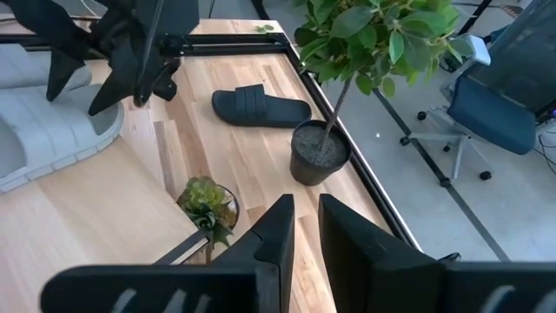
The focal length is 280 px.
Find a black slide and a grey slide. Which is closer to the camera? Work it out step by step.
Black slide: pixel (244, 107), depth ≈ 65.2 cm
Grey slide: pixel (23, 65), depth ≈ 36.7 cm
Depths: 36.7 < 65.2
Closer: grey slide
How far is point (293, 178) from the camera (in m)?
0.631
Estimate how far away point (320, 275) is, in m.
0.523
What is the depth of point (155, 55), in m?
0.333
